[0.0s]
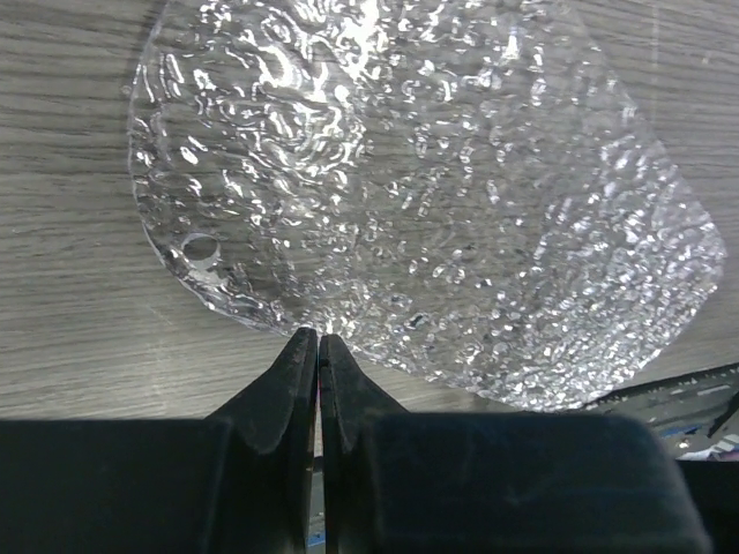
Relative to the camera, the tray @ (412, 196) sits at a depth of 15.0 centimetres.
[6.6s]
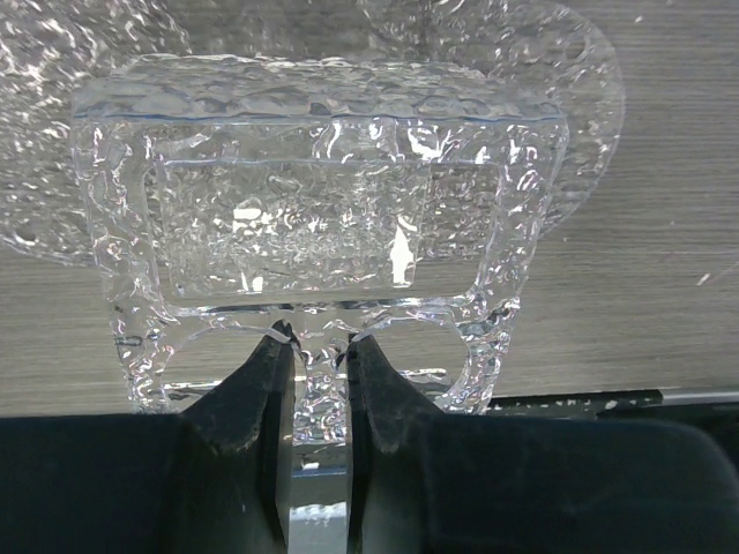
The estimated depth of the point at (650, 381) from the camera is 35.5 centimetres.
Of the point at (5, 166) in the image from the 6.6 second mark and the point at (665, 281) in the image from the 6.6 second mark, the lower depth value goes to the point at (5, 166) in the image from the 6.6 second mark.
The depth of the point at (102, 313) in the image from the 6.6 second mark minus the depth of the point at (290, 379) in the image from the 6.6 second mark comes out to 13.6 centimetres.
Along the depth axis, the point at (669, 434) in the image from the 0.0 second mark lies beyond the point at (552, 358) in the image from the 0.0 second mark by 14.5 centimetres.
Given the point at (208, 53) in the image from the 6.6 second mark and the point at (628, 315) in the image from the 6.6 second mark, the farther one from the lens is the point at (628, 315) in the image from the 6.6 second mark.
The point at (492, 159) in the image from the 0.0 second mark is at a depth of 15.6 centimetres.
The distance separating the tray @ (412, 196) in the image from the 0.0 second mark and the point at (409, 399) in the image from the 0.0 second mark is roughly 10.2 centimetres.
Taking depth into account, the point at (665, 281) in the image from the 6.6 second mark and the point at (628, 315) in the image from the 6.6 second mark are 2.8 centimetres apart.
